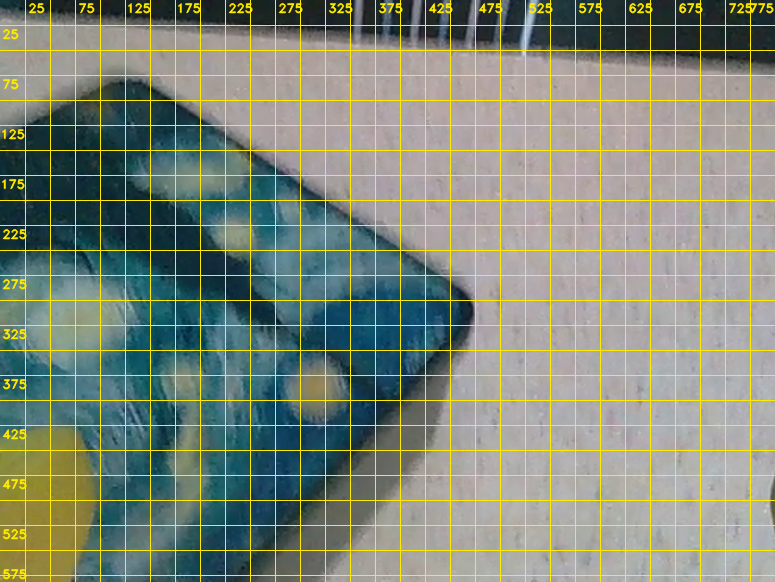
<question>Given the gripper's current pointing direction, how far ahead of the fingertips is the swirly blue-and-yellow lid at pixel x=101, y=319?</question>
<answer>Still 10.5 cm.</answer>
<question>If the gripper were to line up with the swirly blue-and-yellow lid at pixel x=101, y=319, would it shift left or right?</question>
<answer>Left, as far as I can tell.</answer>
